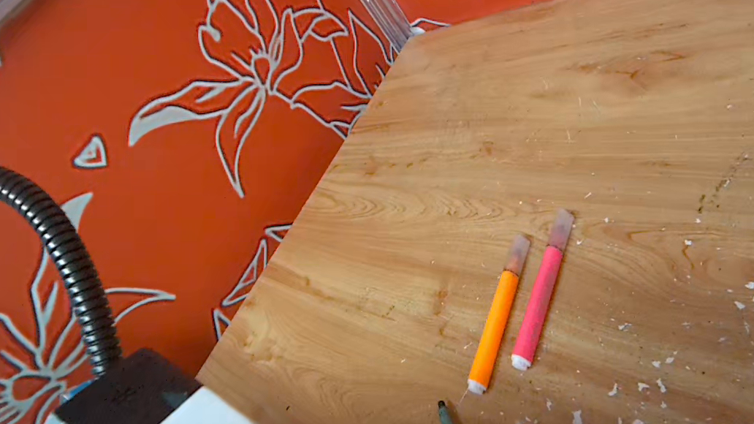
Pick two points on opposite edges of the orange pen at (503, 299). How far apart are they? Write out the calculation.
Real size ≈ 13.8 cm
Opposite edges: (475, 392), (523, 234)
Apparent size = √((523 - 475)² + (392 - 234)²) = 165 px
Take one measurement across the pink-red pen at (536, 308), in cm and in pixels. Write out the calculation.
Real size ≈ 13.7 cm
Opposite edges: (519, 369), (565, 209)
Apparent size = √((565 - 519)² + (369 - 209)²) = 166 px
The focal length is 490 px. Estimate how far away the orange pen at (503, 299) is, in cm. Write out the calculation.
Depth = focal length × real size / apparent size = 490 × 13.8 / 165 = 41.0 cm
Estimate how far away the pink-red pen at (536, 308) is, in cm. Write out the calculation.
Depth = focal length × real size / apparent size = 490 × 13.7 / 166 = 40.4 cm
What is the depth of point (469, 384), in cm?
38.6
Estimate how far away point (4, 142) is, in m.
0.543
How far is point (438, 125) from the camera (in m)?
0.649
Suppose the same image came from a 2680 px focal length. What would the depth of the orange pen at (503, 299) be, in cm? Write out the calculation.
Depth = focal length × real size / apparent size = 2680 × 13.8 / 165 = 224.1 cm
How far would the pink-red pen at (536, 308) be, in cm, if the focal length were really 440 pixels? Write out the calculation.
Depth = focal length × real size / apparent size = 440 × 13.7 / 166 = 36.3 cm
